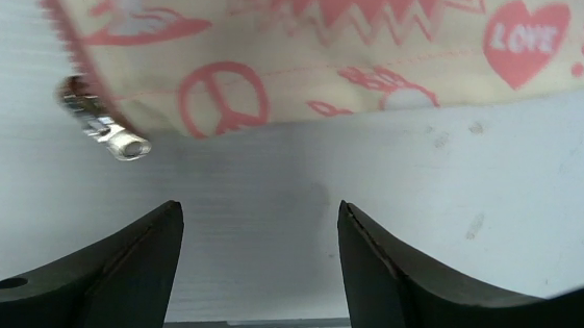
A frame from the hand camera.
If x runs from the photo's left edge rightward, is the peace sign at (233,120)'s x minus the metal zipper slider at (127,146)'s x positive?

yes

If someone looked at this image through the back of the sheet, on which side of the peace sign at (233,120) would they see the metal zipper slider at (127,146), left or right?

right

